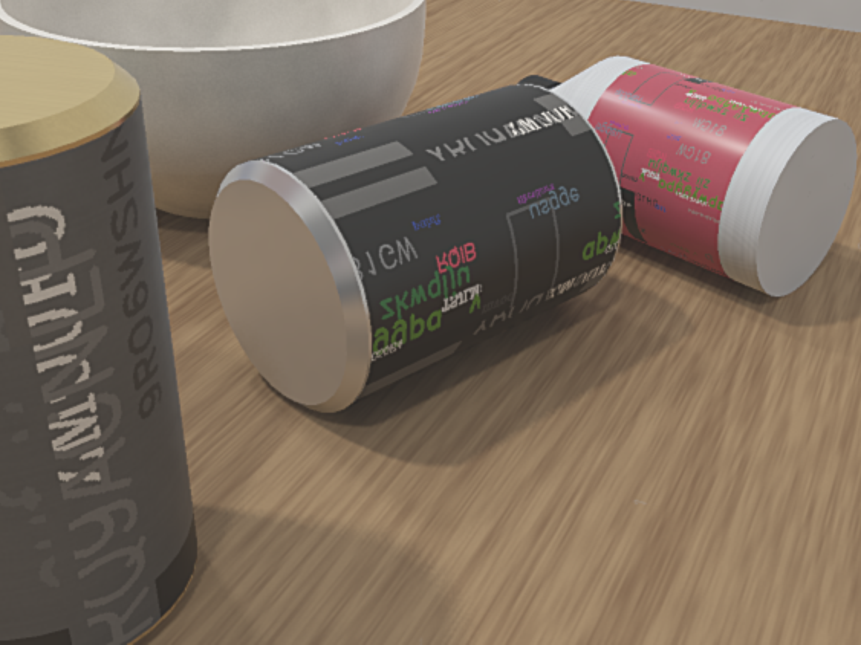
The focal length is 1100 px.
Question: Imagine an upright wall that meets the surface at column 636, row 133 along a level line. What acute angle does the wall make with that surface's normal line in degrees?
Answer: roughly 55 degrees

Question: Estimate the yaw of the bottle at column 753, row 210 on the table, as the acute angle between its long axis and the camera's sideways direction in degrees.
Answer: roughly 47 degrees

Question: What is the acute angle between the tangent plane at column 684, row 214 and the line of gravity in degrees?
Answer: roughly 4 degrees

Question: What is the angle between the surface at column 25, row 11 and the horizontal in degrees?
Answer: roughly 87 degrees

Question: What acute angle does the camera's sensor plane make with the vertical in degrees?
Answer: roughly 31 degrees

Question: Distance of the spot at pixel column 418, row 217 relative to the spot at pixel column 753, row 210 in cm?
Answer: roughly 12.2 centimeters

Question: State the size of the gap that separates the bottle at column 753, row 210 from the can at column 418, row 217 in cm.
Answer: roughly 3.1 centimeters

